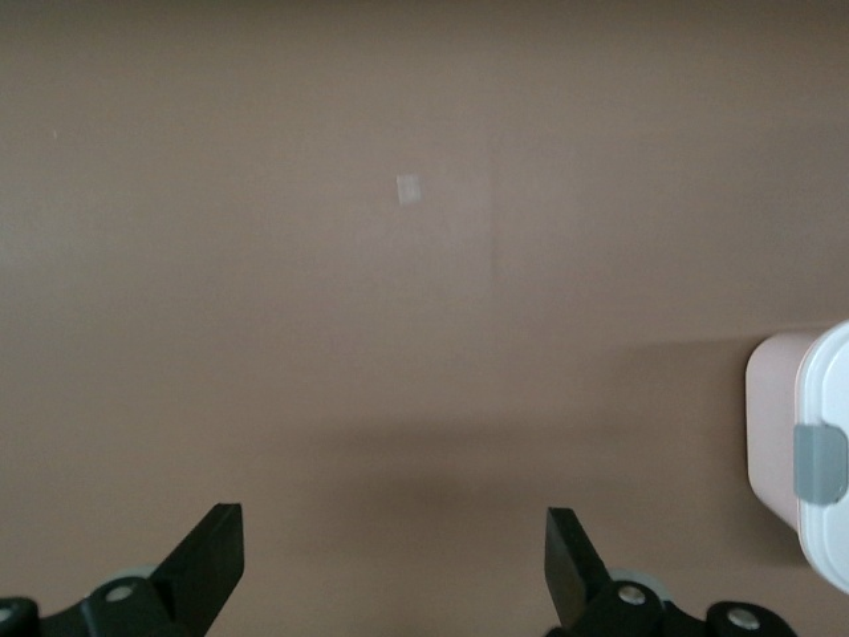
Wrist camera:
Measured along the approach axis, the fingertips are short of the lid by 25.1 centimeters.
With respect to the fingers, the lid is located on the right.
